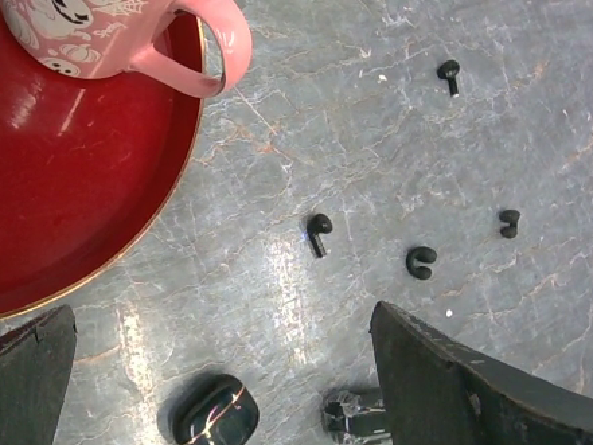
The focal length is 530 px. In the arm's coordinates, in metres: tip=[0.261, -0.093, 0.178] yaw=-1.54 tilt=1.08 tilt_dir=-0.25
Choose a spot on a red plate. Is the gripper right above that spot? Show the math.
Red plate: at (61, 191)
Going straight down, the gripper lands at: (87, 314)
Offset right in the image ≈ -0.019 m
Offset up in the image ≈ 0.069 m
Image right, in the arm's axes = (cos(yaw), sin(yaw)) = (cos(-1.54), sin(-1.54)) = (0.031, -1.000)
Image up, in the arm's axes = (-sin(yaw), cos(yaw)) = (1.000, 0.031)
Move = offset right * image right + offset up * image up = -0.019 * (0.031, -1.000) + 0.069 * (1.000, 0.031) = (0.068, 0.021) m
Target = tip + move = (0.261, -0.093) + (0.068, 0.021) = (0.329, -0.072) m
Length of the move = sqrt(0.068^2 + 0.021^2) = 0.071 m
Lined up (within 0.02 m)? 0.071 >= 0.02, so no
